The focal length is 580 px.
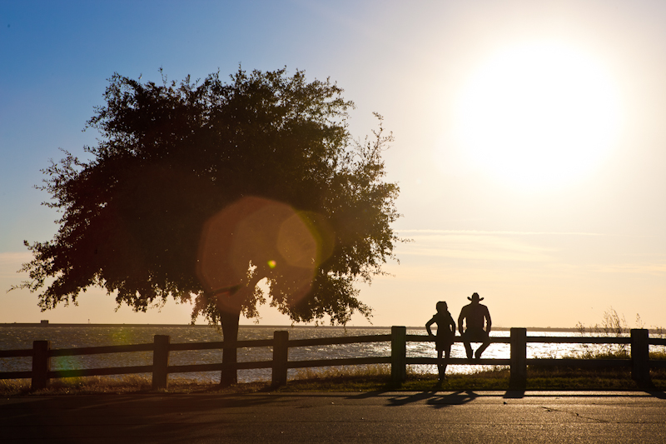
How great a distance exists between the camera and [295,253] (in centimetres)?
1788

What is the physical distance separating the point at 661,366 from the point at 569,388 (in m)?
2.88

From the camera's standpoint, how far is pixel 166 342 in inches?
564

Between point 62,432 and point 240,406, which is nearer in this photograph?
point 62,432

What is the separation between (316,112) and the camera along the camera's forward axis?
20.0 m

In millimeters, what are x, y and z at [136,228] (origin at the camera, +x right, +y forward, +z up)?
(-5561, 16250, -188)

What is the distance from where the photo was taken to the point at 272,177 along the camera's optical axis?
56.2 ft

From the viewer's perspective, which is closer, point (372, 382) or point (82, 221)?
point (372, 382)

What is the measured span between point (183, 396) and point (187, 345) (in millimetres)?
1695

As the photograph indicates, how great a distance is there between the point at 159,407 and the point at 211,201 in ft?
23.7

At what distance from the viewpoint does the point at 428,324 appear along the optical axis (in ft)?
48.6

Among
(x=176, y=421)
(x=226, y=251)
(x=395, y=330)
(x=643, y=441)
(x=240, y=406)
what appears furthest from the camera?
(x=226, y=251)

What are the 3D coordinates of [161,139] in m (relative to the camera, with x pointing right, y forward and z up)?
(-5.24, 17.61, 2.52)

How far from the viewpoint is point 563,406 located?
9.89 meters

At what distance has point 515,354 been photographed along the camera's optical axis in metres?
13.9

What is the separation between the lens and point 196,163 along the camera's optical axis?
17047 mm

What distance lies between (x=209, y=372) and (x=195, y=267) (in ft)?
112

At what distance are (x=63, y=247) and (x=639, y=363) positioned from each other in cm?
1616

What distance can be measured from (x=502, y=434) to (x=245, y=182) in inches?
442

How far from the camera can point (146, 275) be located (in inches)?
668

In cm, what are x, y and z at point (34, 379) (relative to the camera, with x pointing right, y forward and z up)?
(-726, 1400, -383)

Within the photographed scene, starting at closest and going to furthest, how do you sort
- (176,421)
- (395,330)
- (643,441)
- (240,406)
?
(643,441)
(176,421)
(240,406)
(395,330)
